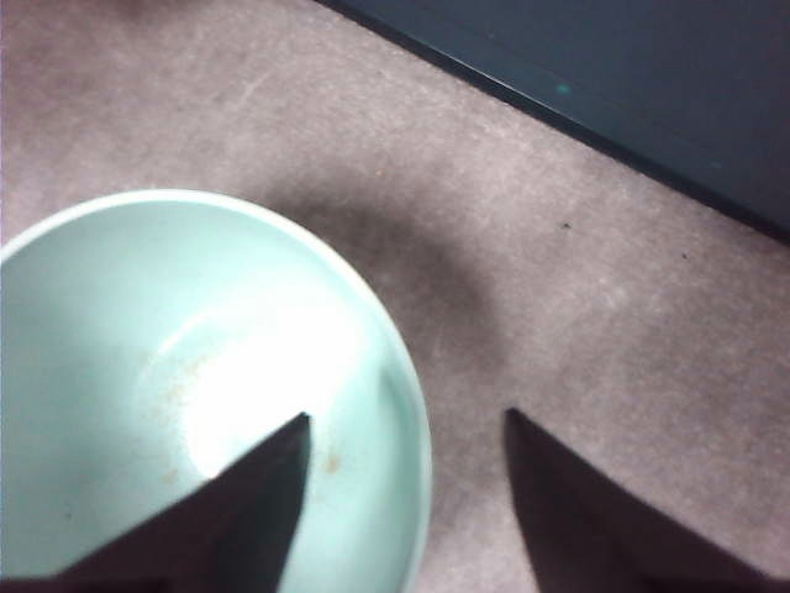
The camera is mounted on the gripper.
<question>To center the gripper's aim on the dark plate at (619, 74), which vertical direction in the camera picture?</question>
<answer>Up.</answer>
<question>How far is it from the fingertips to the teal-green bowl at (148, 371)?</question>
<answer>0.09 m.</answer>
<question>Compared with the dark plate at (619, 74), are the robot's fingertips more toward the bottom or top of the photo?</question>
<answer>Bottom.</answer>
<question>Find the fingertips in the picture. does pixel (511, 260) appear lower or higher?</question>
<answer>Higher.</answer>
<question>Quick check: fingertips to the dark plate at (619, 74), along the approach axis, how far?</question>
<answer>0.08 m.</answer>
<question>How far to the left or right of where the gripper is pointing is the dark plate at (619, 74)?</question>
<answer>Right: 0.06 m.</answer>
